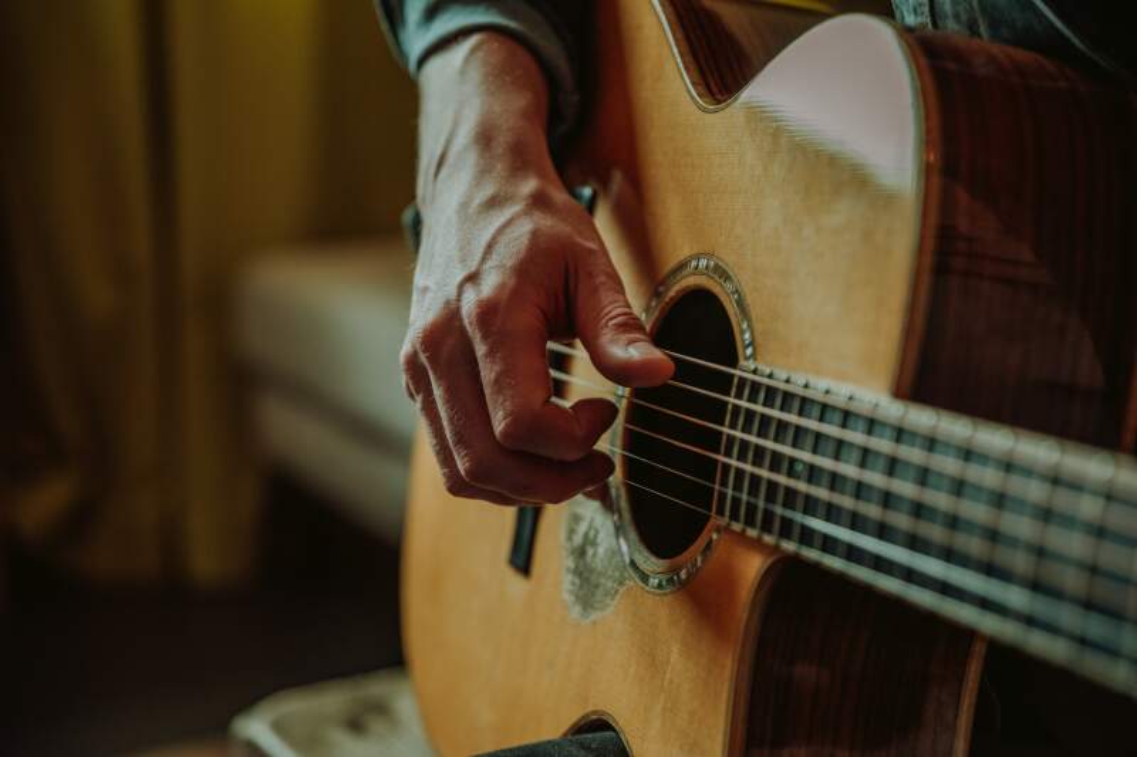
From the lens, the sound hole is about 0.65 m away.
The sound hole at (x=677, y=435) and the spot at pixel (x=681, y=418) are 0.01 m apart.
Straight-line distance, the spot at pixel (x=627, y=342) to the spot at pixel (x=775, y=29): 0.19 m.
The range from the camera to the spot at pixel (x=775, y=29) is 0.74 m.
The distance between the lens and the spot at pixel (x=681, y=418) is 0.65 m.
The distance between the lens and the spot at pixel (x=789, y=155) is 0.61 m.
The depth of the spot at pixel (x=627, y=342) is 0.62 m.
